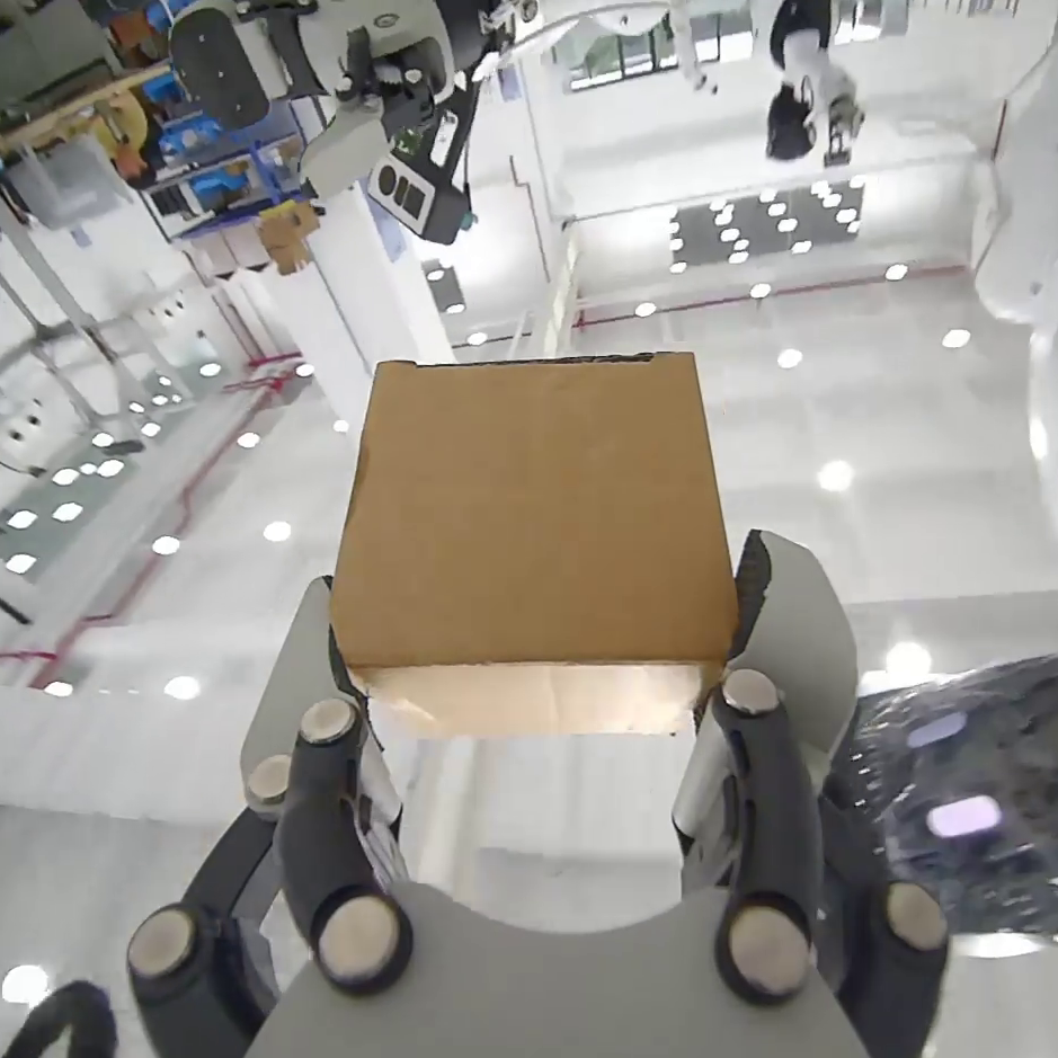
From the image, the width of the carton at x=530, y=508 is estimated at 76 millimeters.
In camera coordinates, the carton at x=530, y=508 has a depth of 111 millimeters.
